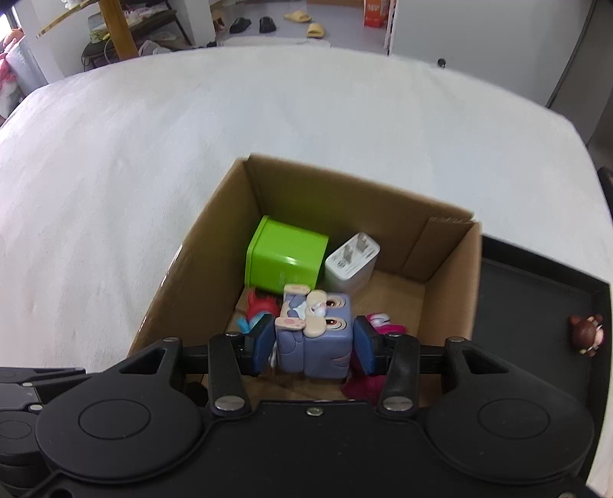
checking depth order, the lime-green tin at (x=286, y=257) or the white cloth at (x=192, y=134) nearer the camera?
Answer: The lime-green tin.
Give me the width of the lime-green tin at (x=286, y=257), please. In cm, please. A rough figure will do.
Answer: 5 centimetres.
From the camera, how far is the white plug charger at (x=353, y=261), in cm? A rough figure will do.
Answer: 19 centimetres.
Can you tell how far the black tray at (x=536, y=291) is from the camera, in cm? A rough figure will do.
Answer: 23 centimetres.
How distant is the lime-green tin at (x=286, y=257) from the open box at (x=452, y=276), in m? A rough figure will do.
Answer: 0.11 metres.
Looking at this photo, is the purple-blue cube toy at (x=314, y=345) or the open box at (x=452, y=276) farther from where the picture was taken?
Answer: The open box.
